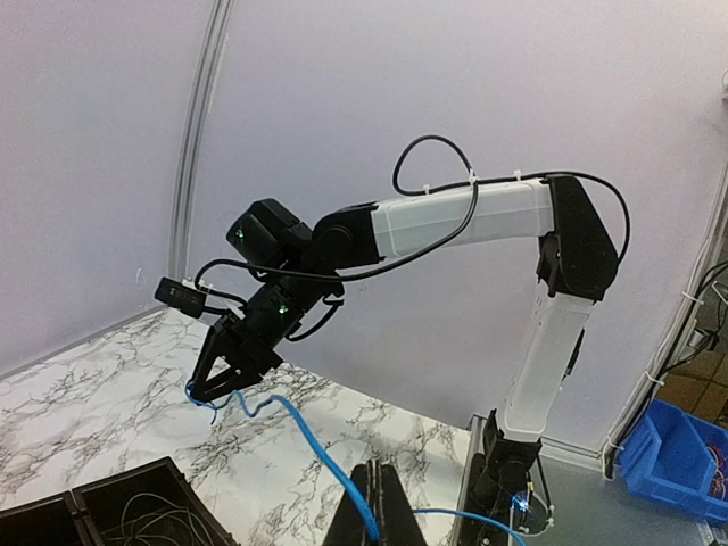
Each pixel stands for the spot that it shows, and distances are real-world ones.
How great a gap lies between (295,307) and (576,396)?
0.54 m

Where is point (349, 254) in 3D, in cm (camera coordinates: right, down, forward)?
(-2.1, -2.6, 37.1)

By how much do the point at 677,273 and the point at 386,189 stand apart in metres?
0.54

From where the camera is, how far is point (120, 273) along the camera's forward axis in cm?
67.0

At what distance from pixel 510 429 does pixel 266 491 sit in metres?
0.31

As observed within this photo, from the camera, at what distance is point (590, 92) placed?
1.628 ft

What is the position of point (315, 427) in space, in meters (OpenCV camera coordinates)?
(-0.088, 0.231, 0.575)

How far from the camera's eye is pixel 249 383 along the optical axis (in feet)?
1.23

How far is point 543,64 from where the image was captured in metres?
0.51

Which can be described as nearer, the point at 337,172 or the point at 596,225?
the point at 596,225

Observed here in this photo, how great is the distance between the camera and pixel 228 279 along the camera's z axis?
799mm

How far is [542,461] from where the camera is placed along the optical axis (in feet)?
1.93

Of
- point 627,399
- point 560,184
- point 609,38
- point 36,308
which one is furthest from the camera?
point 627,399

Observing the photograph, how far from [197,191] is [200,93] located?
0.22m

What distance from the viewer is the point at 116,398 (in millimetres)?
490

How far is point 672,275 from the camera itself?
516mm
